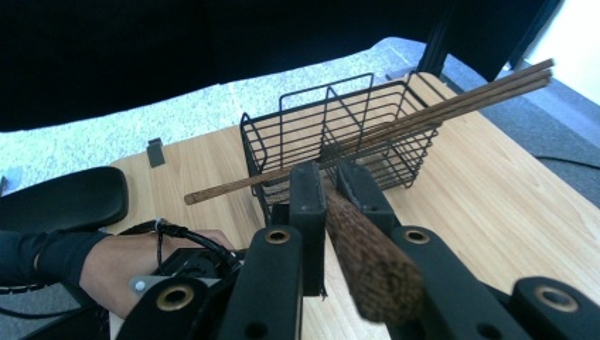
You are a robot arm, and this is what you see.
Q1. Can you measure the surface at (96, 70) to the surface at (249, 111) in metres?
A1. 0.621 metres

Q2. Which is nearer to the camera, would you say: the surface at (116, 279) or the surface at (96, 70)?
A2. the surface at (116, 279)

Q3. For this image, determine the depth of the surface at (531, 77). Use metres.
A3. 0.260 metres

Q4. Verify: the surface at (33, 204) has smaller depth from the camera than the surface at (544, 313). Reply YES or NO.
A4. NO

